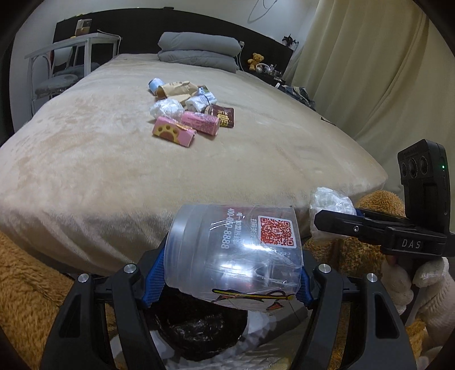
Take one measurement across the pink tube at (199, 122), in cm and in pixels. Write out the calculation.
Real size ≈ 3.2 cm
Edge pixels: (197, 132), (202, 113)
Size in the image = sqrt((202 - 197)^2 + (132 - 113)^2) = 20 px
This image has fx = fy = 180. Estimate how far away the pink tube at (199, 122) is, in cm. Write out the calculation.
Distance = focal length * real size / size in the image = 180 * 3.2 / 20 = 28.8 cm
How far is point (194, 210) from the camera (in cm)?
9.8
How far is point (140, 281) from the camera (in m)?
0.064
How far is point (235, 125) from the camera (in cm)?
34.9
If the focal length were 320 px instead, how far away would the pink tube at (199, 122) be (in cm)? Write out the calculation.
Distance = focal length * real size / size in the image = 320 * 3.2 / 20 = 51.2 cm
